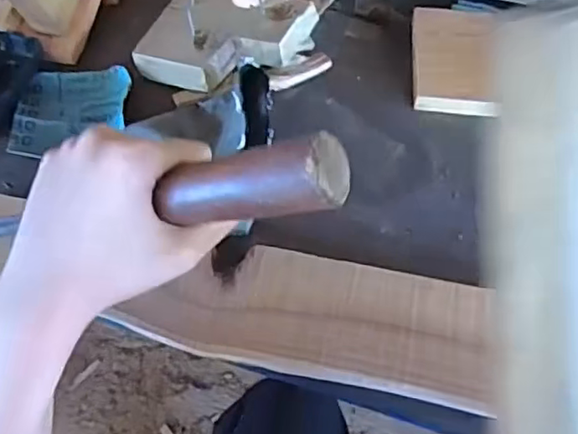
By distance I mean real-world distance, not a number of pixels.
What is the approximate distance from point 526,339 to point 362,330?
6.81 inches

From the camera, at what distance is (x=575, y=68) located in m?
0.169

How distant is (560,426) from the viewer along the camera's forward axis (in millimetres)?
205

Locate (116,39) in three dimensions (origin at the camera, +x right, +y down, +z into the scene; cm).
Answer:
(-14.4, -14.9, 50.5)

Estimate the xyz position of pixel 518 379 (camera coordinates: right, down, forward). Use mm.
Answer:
(75, 53, 202)

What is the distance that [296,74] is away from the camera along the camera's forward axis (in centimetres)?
47.8

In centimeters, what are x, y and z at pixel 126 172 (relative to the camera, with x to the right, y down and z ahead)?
(-7.0, -2.0, 26.3)

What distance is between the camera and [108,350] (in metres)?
1.129

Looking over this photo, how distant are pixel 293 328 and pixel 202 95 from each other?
0.194 m

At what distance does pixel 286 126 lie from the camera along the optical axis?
1.522 feet

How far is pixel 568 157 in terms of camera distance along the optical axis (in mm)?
180

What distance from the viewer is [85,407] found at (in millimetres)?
1082

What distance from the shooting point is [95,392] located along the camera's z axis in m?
1.096

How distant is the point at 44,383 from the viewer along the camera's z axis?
279 mm

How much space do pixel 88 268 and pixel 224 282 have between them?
120 mm
